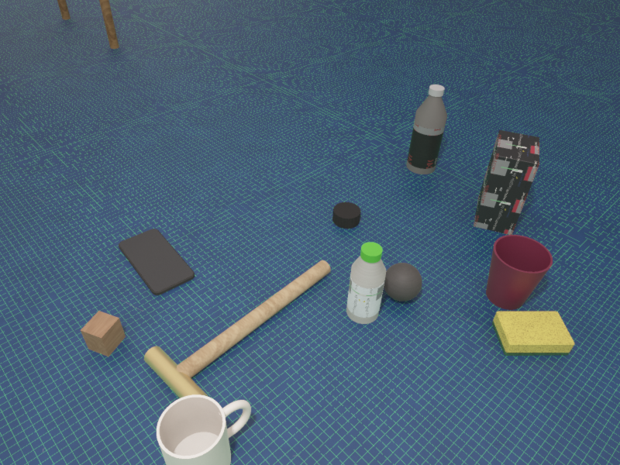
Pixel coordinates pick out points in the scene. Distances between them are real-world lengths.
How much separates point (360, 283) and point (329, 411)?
179 millimetres

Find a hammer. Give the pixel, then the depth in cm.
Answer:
[229, 337], 69.9 cm

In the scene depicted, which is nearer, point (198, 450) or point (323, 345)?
point (198, 450)

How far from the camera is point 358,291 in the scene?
0.71m

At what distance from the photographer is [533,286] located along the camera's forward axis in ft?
2.44

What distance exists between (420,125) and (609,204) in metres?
0.43

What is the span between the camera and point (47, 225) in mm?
910

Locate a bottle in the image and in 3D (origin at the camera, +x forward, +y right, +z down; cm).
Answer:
(427, 132), at (101.6, 24.4, -20.7)

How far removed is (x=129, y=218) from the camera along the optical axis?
935 millimetres

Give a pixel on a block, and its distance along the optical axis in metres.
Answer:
(103,333), 0.675 metres

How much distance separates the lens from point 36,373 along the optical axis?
2.204 ft

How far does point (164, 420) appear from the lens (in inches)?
21.51

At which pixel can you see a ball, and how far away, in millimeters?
(402, 281), 754 millimeters

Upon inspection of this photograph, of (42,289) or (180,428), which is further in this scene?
(42,289)

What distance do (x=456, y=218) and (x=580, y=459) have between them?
18.69 inches

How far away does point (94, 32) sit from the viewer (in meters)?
1.70

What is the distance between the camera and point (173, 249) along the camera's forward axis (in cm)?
86.1

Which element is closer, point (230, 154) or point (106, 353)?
point (106, 353)

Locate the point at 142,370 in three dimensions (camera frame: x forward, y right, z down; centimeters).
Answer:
(68.1, -23.2, 19.2)

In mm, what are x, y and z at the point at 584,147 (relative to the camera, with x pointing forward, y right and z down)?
(1194, 670, -207)

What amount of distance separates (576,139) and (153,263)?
1053mm
